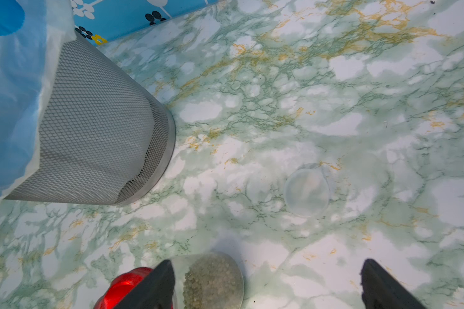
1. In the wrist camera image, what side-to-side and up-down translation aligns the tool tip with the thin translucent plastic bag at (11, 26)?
left by 6.4 in; up by 3.7 in
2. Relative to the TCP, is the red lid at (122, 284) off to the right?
no
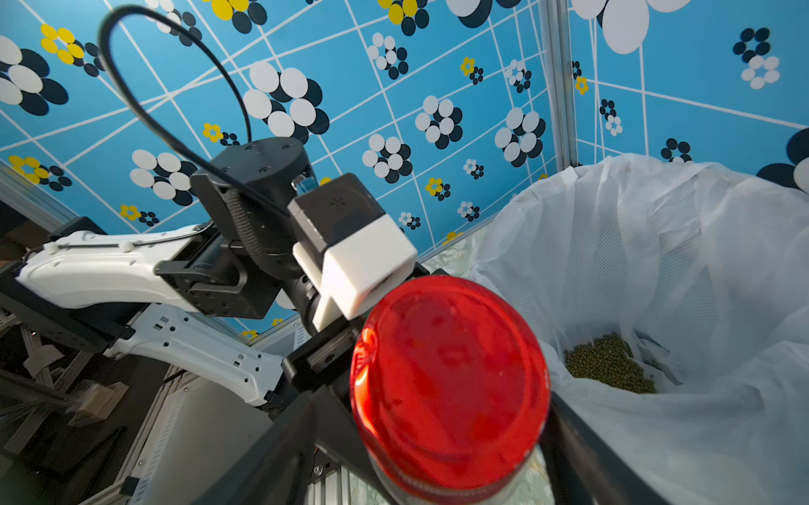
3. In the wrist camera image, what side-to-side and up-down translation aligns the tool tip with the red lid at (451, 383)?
right by 0.3 in; up by 0.9 in
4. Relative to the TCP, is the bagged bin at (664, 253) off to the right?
yes
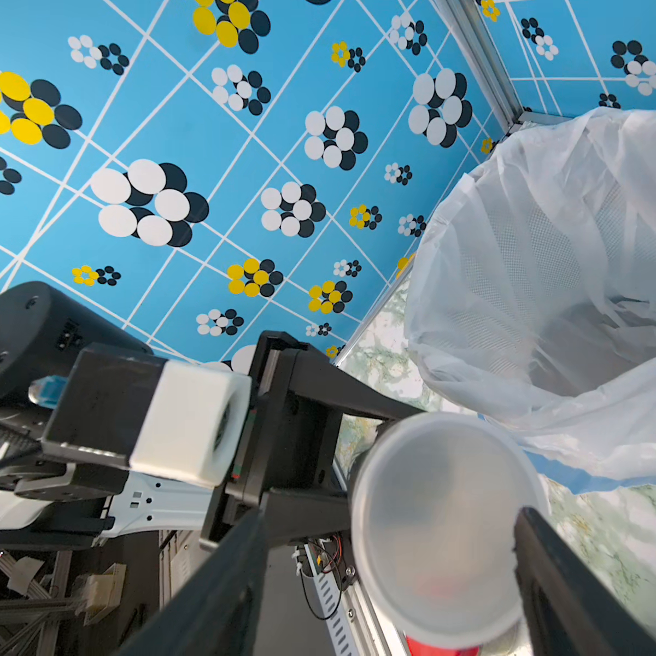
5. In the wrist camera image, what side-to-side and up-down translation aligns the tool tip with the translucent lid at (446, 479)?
right by 0.7 in; up by 0.2 in
